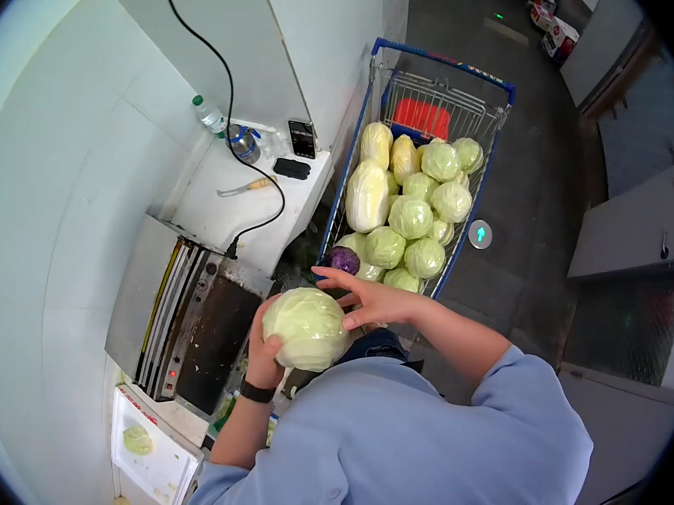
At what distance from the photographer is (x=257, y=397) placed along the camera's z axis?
0.347 m

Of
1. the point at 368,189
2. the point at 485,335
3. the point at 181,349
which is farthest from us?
the point at 368,189

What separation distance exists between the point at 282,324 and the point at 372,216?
1.696 feet

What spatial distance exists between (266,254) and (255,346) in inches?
14.73

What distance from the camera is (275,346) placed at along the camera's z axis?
32.7 cm

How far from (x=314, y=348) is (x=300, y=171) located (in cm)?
54.7

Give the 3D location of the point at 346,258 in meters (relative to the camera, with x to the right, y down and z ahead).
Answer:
(0.025, 0.018, 0.720)

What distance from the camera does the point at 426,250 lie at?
2.235 feet

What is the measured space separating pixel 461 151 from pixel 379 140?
0.268 m

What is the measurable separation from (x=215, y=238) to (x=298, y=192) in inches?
11.32

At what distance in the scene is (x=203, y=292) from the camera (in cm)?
59.4

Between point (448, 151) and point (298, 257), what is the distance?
802mm

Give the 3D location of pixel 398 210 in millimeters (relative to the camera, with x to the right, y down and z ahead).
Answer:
(168, -114, 685)

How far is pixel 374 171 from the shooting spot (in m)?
0.746

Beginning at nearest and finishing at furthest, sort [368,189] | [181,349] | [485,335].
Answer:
[485,335]
[181,349]
[368,189]

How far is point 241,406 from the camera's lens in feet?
1.124

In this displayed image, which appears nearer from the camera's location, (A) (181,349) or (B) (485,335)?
(B) (485,335)

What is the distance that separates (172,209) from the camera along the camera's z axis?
0.753 meters

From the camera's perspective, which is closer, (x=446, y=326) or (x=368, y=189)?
(x=446, y=326)

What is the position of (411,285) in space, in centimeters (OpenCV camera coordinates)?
(21.9, 9.6, 73.4)

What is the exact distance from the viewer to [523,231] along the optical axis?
4.306 ft

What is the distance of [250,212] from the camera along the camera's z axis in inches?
28.58

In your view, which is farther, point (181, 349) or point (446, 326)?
point (181, 349)
